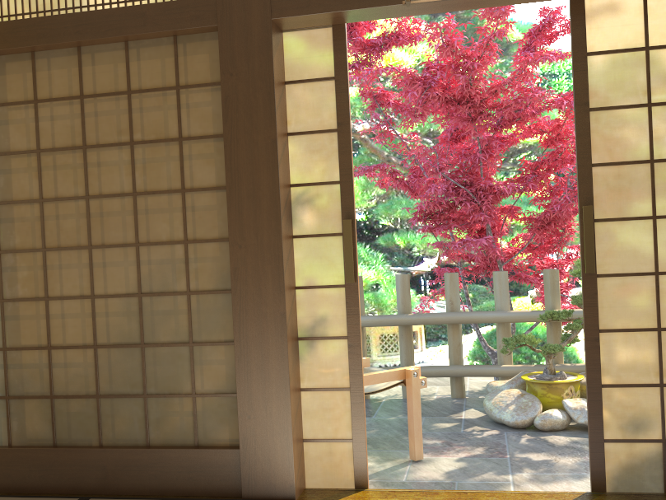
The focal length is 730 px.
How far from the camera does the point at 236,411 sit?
3524mm

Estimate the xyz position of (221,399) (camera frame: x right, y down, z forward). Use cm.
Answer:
(-54, 72, 354)

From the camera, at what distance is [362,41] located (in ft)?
21.9

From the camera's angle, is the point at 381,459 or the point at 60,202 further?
the point at 381,459

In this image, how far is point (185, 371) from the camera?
141 inches

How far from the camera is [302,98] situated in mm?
3557

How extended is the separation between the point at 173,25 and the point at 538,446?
316 centimetres

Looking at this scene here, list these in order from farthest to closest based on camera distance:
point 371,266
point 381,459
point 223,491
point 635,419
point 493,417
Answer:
point 371,266, point 493,417, point 381,459, point 223,491, point 635,419

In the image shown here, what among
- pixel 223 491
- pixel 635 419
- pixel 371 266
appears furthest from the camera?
pixel 371 266

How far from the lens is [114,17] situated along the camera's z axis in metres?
3.53

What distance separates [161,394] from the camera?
11.8 ft

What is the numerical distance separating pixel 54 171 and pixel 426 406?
333 cm

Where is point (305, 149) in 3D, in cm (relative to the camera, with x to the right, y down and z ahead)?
(-14, -49, 356)

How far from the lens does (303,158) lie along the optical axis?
356cm

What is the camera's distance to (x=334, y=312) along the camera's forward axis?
139 inches

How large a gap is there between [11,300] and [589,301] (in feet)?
9.33

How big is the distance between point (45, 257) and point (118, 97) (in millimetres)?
889

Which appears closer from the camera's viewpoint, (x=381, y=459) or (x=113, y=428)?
(x=113, y=428)

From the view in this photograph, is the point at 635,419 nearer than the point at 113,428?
Yes

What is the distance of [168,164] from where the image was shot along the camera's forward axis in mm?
3580

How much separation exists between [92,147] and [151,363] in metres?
1.11

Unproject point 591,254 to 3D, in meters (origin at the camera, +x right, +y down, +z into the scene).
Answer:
(1.15, 0.02, 3.24)

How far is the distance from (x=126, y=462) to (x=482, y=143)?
3961 millimetres
